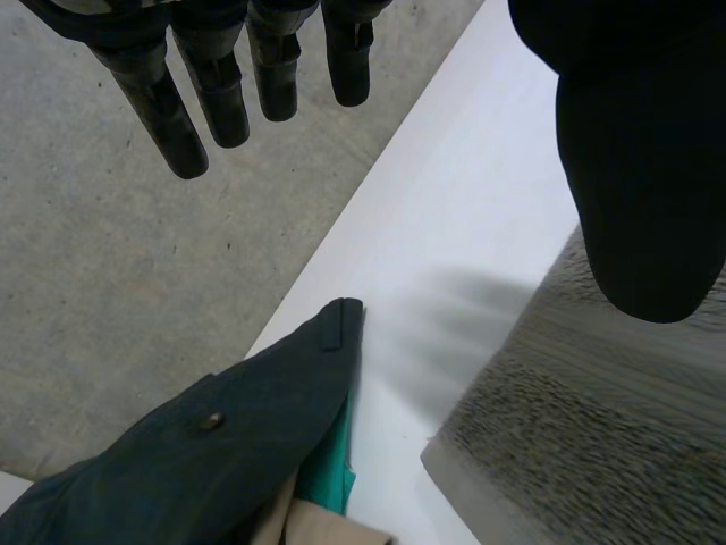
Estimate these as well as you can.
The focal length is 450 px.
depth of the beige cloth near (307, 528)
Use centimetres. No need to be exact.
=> 23 cm from the camera.
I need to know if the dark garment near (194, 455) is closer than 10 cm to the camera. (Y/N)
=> N
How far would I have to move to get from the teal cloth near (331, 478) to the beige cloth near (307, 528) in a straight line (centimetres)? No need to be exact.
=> That's roughly 3 cm.
